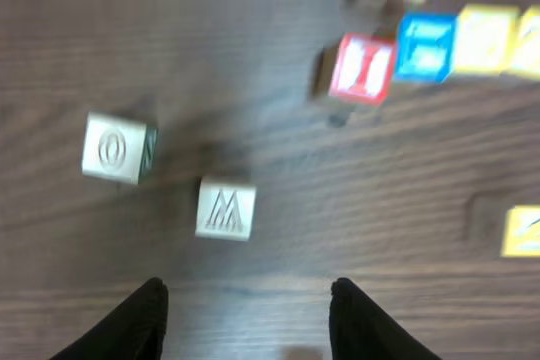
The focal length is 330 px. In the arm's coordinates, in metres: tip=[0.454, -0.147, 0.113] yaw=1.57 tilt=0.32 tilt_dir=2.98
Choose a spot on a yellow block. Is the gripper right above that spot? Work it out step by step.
Yellow block: pixel (533, 221)
Spot straight below the gripper: (234, 220)
Gap right in the image: about 0.174 m
Gap up in the image: about -0.002 m
Image right, in the arm's axes = (cos(yaw), sin(yaw)) = (cos(1.57), sin(1.57)) = (0.001, 1.000)
Image up, in the arm's axes = (-sin(yaw), cos(yaw)) = (-1.000, 0.001)
Move = gap right * image right + gap up * image up = 0.174 * (0.001, 1.000) + (-0.002) * (-1.000, 0.001) = (0.002, 0.174) m
Target = tip + move = (0.454, -0.147) + (0.002, 0.174) = (0.456, 0.027) m
Length of the move = sqrt(0.002^2 + 0.174^2) = 0.174 m
Lined up (within 0.02 m)? 0.174 >= 0.02, so no
